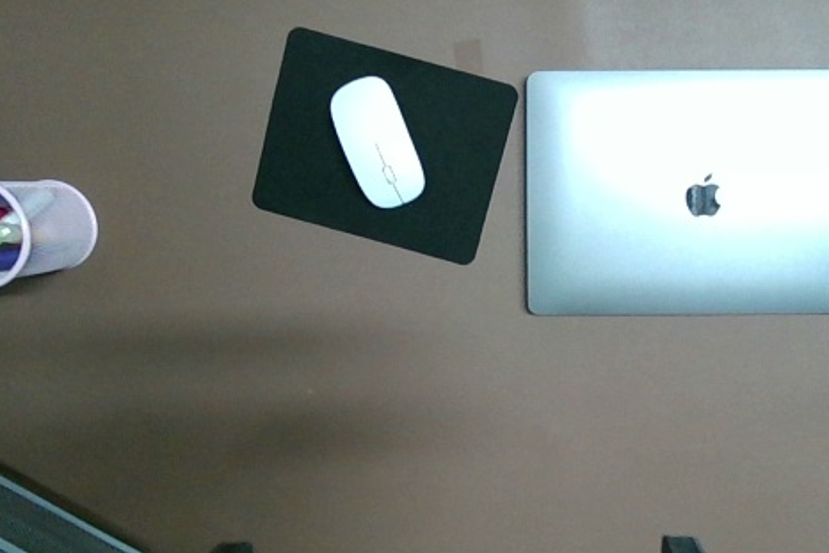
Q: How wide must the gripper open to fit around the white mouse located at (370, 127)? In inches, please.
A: ~2.2 in
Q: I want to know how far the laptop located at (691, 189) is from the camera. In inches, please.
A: ~23.5 in
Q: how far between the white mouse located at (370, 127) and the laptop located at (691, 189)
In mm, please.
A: ~279 mm
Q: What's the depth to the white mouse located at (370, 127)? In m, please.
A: ~0.579 m
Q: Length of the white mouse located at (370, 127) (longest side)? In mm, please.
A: ~110 mm
